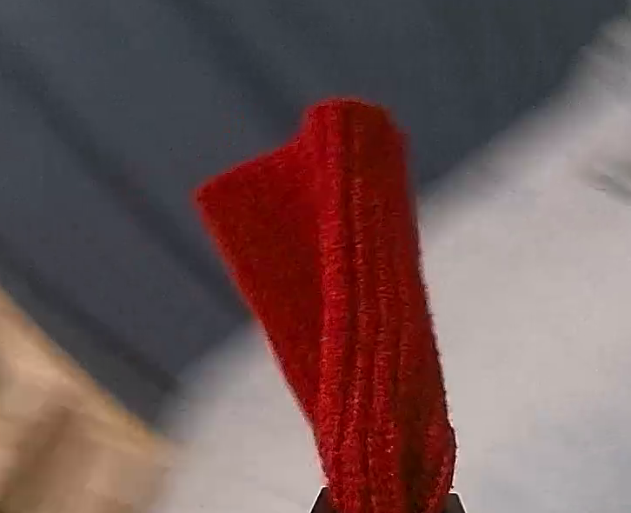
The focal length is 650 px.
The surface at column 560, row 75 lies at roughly 1046 millimetres from the camera.
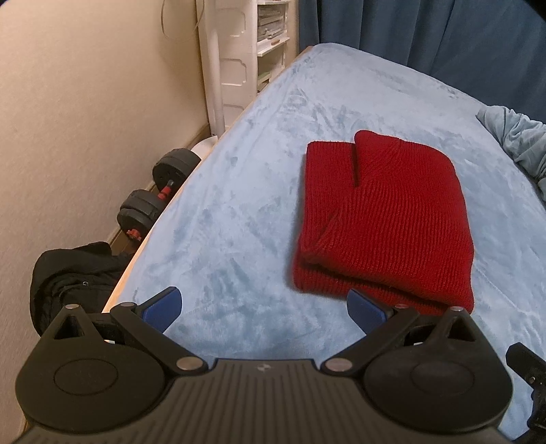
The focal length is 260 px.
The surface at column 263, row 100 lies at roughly 591 millimetres from the camera.
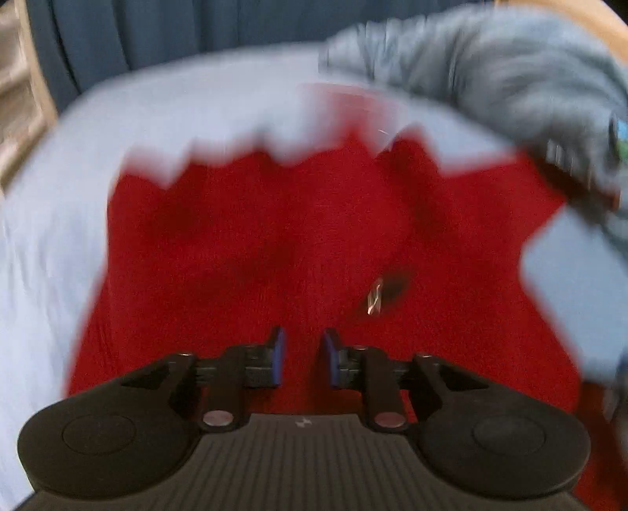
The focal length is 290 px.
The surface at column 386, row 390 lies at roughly 73 millimetres from the camera.
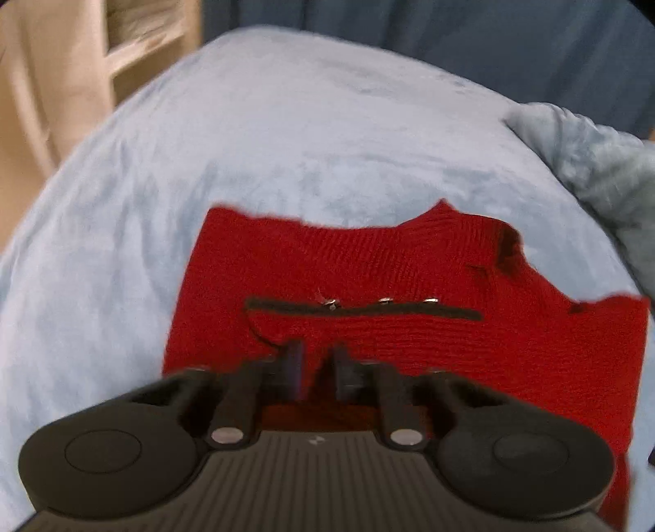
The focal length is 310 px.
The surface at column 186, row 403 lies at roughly 70 millimetres from the camera.
